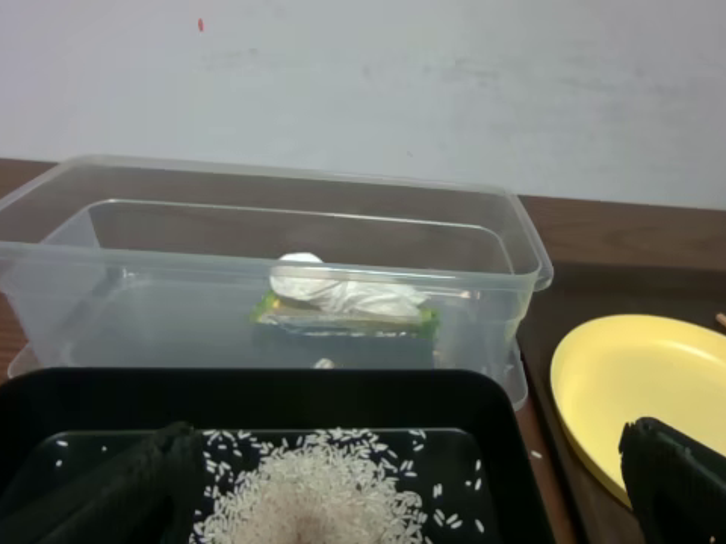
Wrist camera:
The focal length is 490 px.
proximity winner pixel column 15, row 141 vs pixel column 487, row 494 = pixel column 487, row 494
distance between pixel column 15, row 141 and pixel column 531, row 363 (cm) = 62
3D dist pixel column 672, row 197 to pixel column 200, row 416 (cm) = 60
